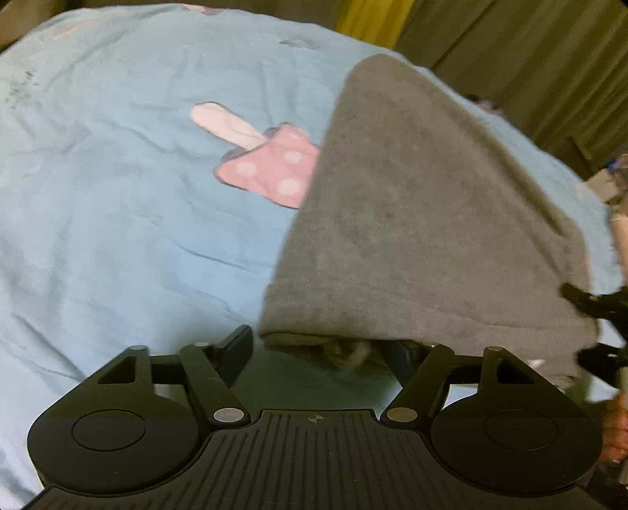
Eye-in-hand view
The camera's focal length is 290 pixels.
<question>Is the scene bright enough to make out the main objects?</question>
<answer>Yes, the scene is lit well enough to make out the main objects clearly.</answer>
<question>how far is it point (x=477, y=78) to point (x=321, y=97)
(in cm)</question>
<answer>110.3 cm.</answer>
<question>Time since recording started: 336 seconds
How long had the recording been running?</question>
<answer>336 seconds</answer>
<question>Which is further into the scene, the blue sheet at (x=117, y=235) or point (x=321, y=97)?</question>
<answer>Point (x=321, y=97).</answer>
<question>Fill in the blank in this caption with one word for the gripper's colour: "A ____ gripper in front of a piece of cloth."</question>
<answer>Black</answer>
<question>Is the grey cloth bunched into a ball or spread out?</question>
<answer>The grey cloth is spread out rather than bunched into a ball.</answer>
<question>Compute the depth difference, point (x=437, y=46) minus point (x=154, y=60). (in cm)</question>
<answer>60.6 cm.</answer>
